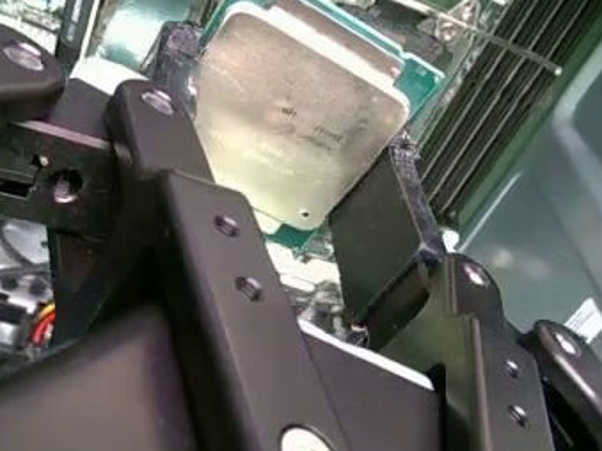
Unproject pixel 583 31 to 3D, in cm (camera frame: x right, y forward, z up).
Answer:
(12.5, 32.7, 8.6)

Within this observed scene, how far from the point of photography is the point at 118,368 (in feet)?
0.233

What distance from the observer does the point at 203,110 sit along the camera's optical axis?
0.144 m

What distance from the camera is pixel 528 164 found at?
0.360 metres

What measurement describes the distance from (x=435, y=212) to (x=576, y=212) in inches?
3.18

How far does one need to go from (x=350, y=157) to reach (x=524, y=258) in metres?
0.207

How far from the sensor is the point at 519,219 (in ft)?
1.154

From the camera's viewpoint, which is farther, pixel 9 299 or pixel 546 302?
pixel 9 299

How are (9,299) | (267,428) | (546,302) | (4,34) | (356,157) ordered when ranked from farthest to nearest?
(9,299) > (546,302) > (356,157) > (4,34) > (267,428)

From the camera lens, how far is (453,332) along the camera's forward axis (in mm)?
110

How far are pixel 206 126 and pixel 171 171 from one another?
0.180 ft

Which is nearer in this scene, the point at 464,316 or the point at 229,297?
the point at 229,297

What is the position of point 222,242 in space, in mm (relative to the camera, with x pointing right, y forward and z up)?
(-10, 86, -2)

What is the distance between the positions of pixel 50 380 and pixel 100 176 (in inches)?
1.86

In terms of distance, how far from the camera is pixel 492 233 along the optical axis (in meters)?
0.370

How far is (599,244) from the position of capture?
294 millimetres

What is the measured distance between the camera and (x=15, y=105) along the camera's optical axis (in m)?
0.095

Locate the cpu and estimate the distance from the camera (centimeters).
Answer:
(297, 109), 14.5 centimeters
